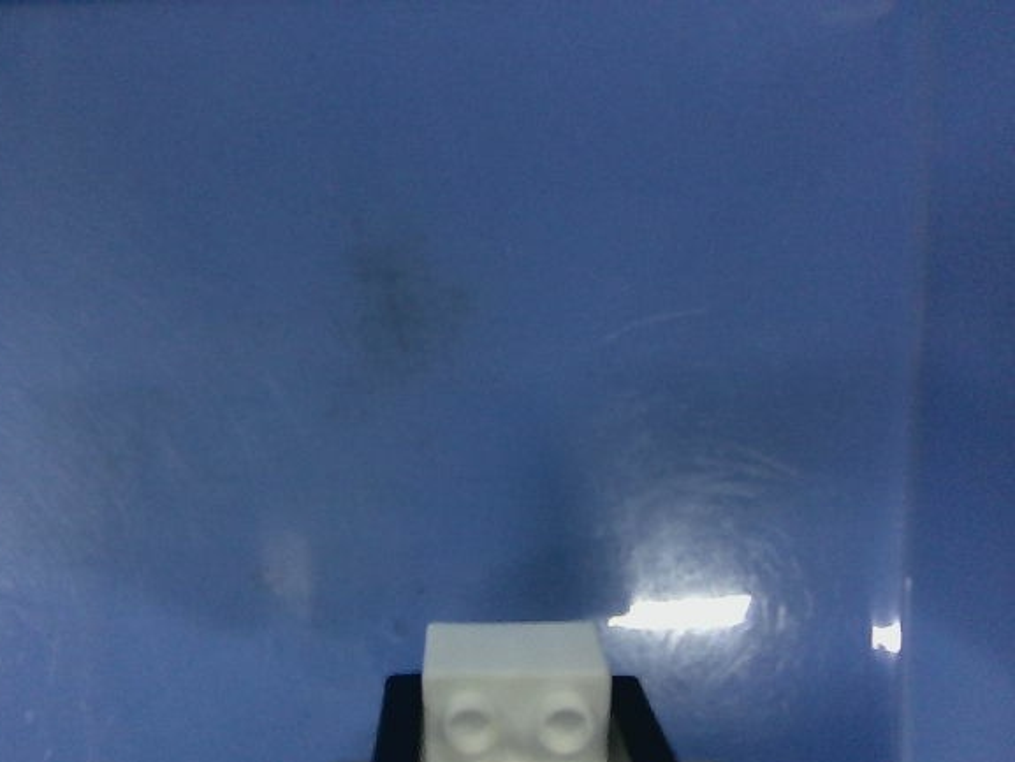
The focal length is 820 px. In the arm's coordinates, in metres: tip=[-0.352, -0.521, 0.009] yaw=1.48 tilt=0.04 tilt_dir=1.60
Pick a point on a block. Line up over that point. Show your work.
Block: pixel (516, 694)
Going straight down, the gripper lands at: (519, 718)
Gap right in the picture: about -0.002 m
Gap up in the picture: about 0.011 m
Picture right, in the arm's axes = (cos(yaw), sin(yaw)) = (cos(1.48), sin(1.48)) = (0.091, 0.996)
Picture up, in the arm's axes = (-sin(yaw), cos(yaw)) = (-0.996, 0.091)
Move = gap right * picture right + gap up * picture up = -0.002 * (0.091, 0.996) + 0.011 * (-0.996, 0.091) = (-0.011, -0.001) m
Goal = tip + move = (-0.352, -0.521) + (-0.011, -0.001) = (-0.363, -0.522) m
Distance to move = sqrt((-0.011)^2 + (-0.001)^2) = 0.011 m
Lined up already (within 0.02 m)? 0.011 < 0.02, so yes
